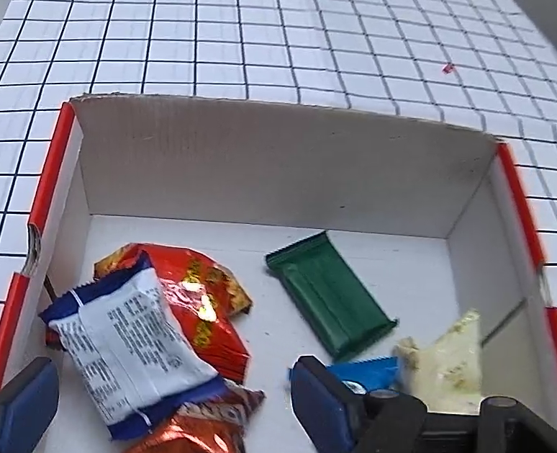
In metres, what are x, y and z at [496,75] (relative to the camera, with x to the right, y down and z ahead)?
(0.262, -0.174, 0.581)

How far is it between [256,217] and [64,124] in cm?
15.5

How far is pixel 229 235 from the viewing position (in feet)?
1.268

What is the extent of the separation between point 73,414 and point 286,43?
1.376 ft

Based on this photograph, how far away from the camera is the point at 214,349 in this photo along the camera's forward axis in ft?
0.888

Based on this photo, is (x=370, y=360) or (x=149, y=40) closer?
(x=370, y=360)

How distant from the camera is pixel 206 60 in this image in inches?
20.15

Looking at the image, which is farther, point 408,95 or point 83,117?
point 408,95

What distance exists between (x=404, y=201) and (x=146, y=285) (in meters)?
0.205

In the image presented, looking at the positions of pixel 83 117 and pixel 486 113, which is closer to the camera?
pixel 83 117

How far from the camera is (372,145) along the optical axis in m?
0.341

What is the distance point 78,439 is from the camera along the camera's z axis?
28.1 cm

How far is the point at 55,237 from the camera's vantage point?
11.11 inches

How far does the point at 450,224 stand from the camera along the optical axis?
1.318 ft

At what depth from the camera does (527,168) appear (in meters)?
0.490

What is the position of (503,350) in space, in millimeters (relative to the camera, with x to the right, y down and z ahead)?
(143, 74, 310)

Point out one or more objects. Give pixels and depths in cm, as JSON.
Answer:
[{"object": "blue-and-white packet", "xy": [135, 346], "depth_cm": 24.8}, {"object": "red snack bag", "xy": [204, 299], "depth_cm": 27.6}, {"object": "checked cloth", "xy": [254, 47], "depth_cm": 53.6}, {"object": "shiny copper-red packet", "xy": [189, 451], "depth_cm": 22.9}, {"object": "white cardboard box", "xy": [275, 152], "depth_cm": 34.1}]

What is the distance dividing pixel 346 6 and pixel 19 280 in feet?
1.750
